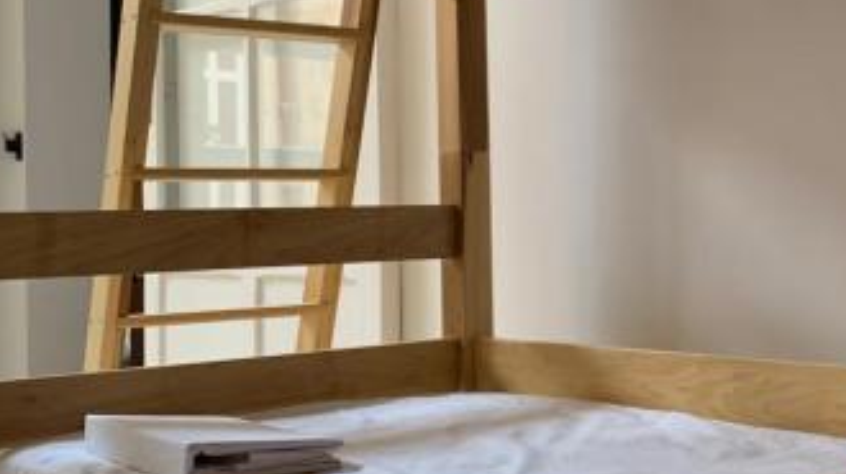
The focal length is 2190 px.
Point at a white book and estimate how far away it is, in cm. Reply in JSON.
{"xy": [211, 449], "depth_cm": 312.7}
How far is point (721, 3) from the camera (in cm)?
420.1
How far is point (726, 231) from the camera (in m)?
4.203
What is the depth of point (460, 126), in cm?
443.8
